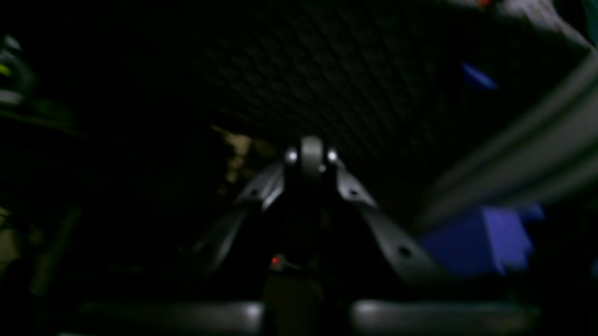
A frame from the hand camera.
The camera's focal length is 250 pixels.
Estimate how far from the lens the surface at (400, 248) is.

Approximately 6.6 cm.

Give me the depth of the surface at (419, 268).

Somewhere near 6.0 cm.

the camera and the surface at (402, 266) more than 4 cm apart?

yes

